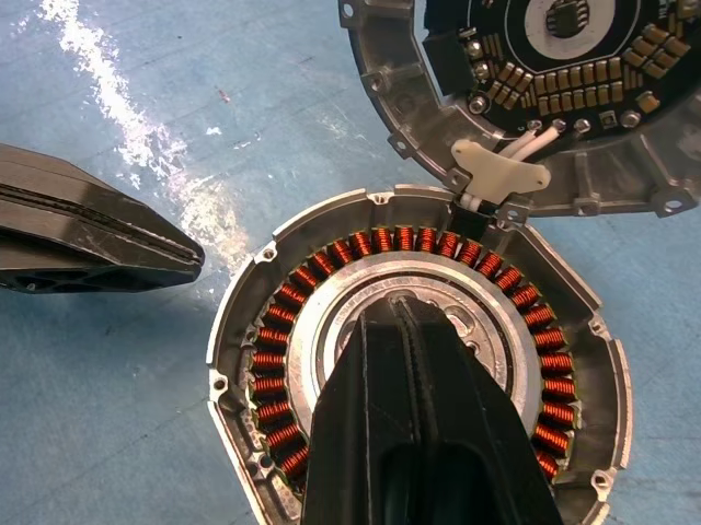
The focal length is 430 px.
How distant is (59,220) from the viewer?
0.339 ft

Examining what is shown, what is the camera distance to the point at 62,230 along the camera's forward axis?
0.336ft

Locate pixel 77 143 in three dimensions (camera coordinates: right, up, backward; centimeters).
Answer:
(-10.9, 4.9, -17.5)

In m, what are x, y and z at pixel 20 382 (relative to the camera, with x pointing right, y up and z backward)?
(-0.100, -0.037, -0.131)

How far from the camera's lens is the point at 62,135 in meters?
0.177

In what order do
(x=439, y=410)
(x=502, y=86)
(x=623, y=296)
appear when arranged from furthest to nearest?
(x=623, y=296) > (x=502, y=86) > (x=439, y=410)

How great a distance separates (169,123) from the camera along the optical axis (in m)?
0.180

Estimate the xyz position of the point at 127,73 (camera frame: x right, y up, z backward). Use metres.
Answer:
(-0.098, 0.085, -0.194)

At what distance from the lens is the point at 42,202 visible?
0.105m

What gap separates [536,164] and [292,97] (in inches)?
4.60

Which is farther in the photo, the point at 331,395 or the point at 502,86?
the point at 502,86

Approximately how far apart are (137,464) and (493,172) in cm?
12.7

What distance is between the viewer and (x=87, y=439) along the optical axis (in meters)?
0.124

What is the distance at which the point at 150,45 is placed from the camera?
0.202 meters

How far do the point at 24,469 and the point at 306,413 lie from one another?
0.087 meters

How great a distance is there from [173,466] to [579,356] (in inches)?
4.53

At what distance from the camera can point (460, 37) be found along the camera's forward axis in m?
0.099

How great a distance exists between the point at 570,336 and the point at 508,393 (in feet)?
0.083

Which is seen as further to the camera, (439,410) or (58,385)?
(58,385)

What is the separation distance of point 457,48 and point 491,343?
0.236 feet

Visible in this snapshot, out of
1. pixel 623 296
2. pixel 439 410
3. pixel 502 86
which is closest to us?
pixel 439 410

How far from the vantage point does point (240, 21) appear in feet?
0.690
